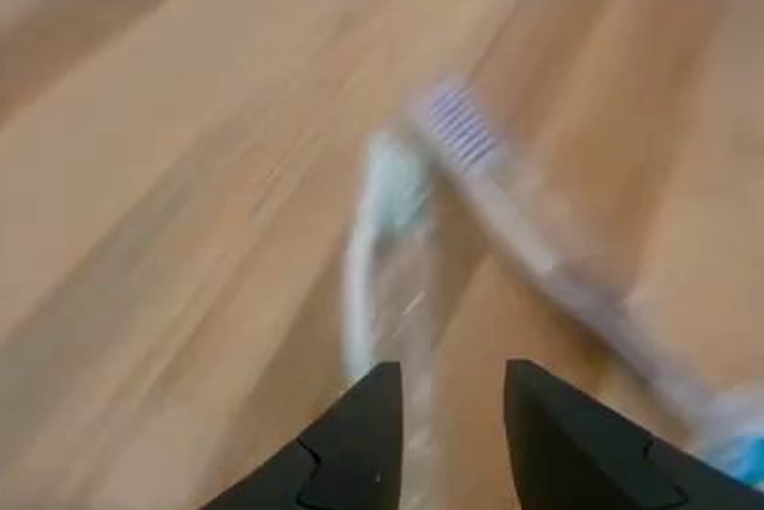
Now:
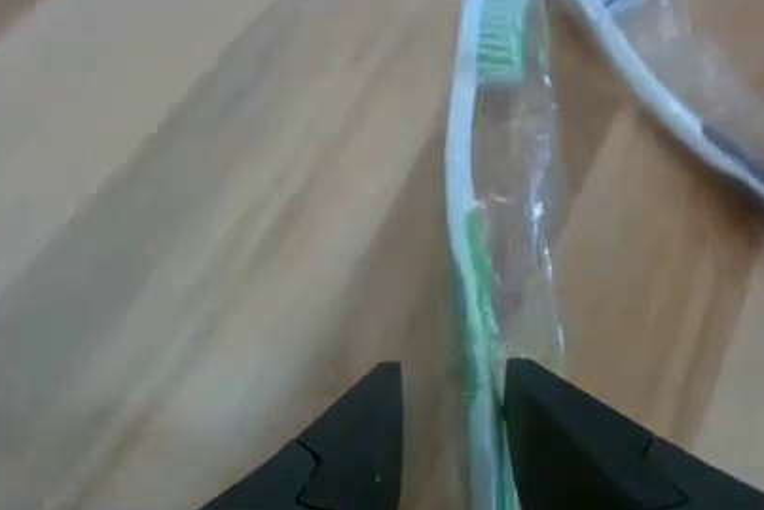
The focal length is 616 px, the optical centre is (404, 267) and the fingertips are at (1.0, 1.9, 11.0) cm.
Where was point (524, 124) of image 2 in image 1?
[401, 269]
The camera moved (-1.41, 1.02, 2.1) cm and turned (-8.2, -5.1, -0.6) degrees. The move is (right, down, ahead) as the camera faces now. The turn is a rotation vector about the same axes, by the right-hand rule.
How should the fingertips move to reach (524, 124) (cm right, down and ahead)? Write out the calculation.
In image 1: (401, 269)
Lens distortion: small
Without the rotation = (401, 269) rotated by (8.2, 5.1, 0.6) degrees = (457, 180)
Parallax in x = 457 - 524 = -67 px
Pixels from centre = 457 - 404 = 53 px
Depth = (focal length · move right - pixels from centre · move ahead) / parallax = (616 · (-1.41) - 53 · 2.1) / (-67) = (-868.56 - 111.3) / (-67) = -979.86 / (-67) = 14.6 cm
Right of the camera = (x - centre x) · depth / focal length = (524 - 404) · 14.6 / 616 = 2.8 cm
Down from the camera = (y - centre y) · depth / focal length = (124 - 267) · 14.6 / 616 = -3.4 cm
From the fingertips = (right, down, depth) - fingertips = (2.8, -3.4, 14.6) - (1.0, 1.9, 11.0) = (1.8, -5.3, 3.6) cm
Is that point where the fingertips would close? no
